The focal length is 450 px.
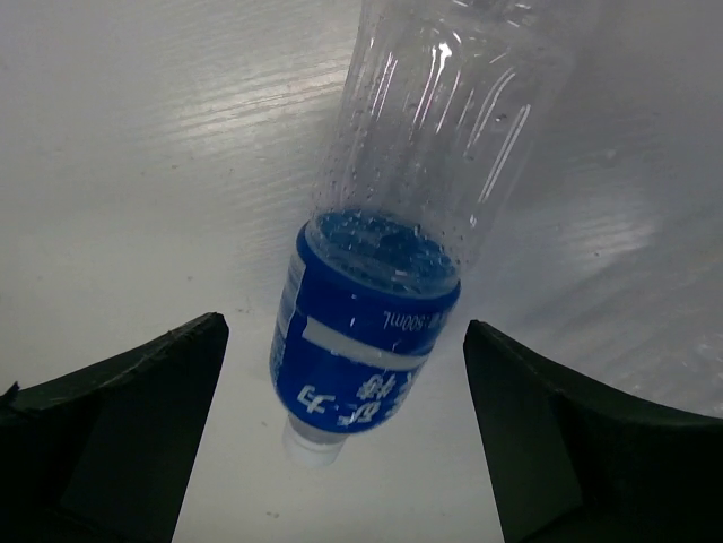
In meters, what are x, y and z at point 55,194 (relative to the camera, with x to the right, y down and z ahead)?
(-0.144, -0.039, 0.207)

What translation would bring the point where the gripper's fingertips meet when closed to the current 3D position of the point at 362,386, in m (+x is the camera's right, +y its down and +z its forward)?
(0.006, 0.022, 0.006)

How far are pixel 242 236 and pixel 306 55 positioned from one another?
0.273 ft

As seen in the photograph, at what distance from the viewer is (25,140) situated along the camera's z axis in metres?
0.20

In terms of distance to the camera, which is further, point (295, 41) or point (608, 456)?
point (295, 41)

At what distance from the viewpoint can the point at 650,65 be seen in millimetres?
155

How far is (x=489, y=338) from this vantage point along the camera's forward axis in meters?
0.12

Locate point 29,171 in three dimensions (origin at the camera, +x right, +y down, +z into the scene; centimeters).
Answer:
(-15.4, -4.8, 20.4)

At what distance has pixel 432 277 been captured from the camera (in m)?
0.15

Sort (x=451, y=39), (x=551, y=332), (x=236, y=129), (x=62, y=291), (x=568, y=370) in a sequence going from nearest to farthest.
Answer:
(x=568, y=370) → (x=451, y=39) → (x=236, y=129) → (x=551, y=332) → (x=62, y=291)

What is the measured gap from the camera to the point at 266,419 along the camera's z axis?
0.26m

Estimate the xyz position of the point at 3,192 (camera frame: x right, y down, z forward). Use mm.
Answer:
(-172, -40, 211)

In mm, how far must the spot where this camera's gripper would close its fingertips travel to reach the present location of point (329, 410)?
35

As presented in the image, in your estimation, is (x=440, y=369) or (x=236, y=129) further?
(x=440, y=369)

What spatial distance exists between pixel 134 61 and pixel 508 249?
17.2 cm

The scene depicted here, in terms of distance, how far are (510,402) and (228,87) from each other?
15.5 centimetres

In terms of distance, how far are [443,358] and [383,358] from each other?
0.263 feet

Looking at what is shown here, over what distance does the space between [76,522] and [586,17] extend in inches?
7.78

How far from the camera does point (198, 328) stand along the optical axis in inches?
5.10

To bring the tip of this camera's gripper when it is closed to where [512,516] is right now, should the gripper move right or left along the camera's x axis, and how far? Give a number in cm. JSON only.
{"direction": "right", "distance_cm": 4.1}

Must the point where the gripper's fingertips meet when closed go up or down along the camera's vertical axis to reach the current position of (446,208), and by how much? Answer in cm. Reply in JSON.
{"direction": "up", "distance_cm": 4.5}

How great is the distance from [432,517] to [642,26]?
0.897 ft

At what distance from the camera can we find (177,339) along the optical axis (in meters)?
0.12

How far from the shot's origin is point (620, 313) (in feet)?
0.65

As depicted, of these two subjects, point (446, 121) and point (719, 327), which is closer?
point (446, 121)

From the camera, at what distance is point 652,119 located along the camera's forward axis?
163 millimetres

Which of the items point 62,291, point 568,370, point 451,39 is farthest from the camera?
point 62,291
